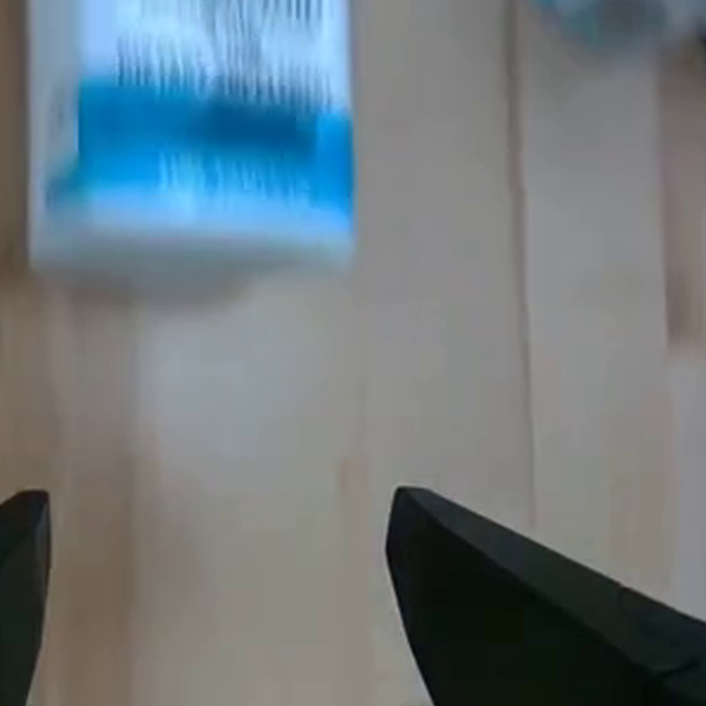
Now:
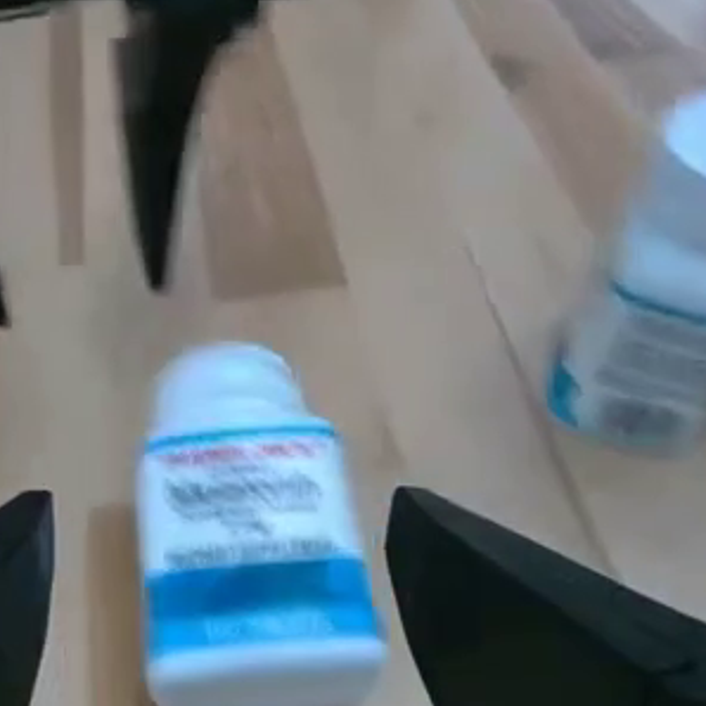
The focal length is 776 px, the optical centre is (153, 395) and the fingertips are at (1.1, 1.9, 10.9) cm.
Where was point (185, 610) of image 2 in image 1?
[128, 137]
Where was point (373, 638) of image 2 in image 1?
[344, 224]
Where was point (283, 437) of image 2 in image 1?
out of view
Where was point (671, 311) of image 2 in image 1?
out of view
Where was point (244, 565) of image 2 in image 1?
[218, 100]
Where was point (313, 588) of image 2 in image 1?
[295, 145]
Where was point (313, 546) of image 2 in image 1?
[303, 84]
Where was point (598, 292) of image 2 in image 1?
out of view
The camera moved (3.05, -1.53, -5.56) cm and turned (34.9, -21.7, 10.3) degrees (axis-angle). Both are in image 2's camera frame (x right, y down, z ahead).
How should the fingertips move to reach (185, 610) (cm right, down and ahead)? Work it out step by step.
Same point in image 1: (128, 137)
Lens distortion: small
Without the rotation = (128, 137) rotated by (-34.9, 21.7, -10.3) degrees = (436, 608)
Disparity in x = 436 − 185 = 251 px
Pixels from centre = 436 − 153 = 283 px
Depth = (focal length × move right − pixels from centre × move ahead) ÷ disparity = (776 × 3.05 − 283 × (-5.56)) ÷ 251 = (2366.8 − (-1573.48)) ÷ 251 = 3940.28 ÷ 251 = 15.7 cm
Right of the camera = (x − centre x) × depth ÷ focal length = (185 − 153) × 15.7 ÷ 776 = 0.6 cm
Down from the camera = (y − centre y) × depth ÷ focal length = (610 − 395) × 15.7 ÷ 776 = 4.3 cm
From the fingertips = (right, down, depth) − fingertips = (0.6, 4.3, 15.7) − (1.1, 1.9, 10.9) = (-0.5, 2.4, 4.8) cm
If I closed now, would that point be between the fingertips? no
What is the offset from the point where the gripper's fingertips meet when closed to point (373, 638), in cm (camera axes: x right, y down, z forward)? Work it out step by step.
Same point in image 1: (344, 224)
Lens distortion: small
Without the rotation = (344, 224) rotated by (-34.9, 21.7, -10.3) degrees = (737, 660)
Disparity in x = 737 − 373 = 364 px
Pixels from centre = 737 − 153 = 584 px
Depth = (focal length × move right − pixels from centre × move ahead) ÷ disparity = (776 × 3.05 − 584 × (-5.56)) ÷ 364 = (2366.8 − (-3247.04)) ÷ 364 = 5613.84 ÷ 364 = 15.4 cm
Right of the camera = (x − centre x) × depth ÷ focal length = (373 − 153) × 15.4 ÷ 776 = 4.4 cm
Down from the camera = (y − centre y) × depth ÷ focal length = (638 − 395) × 15.4 ÷ 776 = 4.8 cm
From the fingertips = (right, down, depth) − fingertips = (4.4, 4.8, 15.4) − (1.1, 1.9, 10.9) = (3.3, 2.9, 4.5) cm
If I closed now, would that point be between the fingertips? no
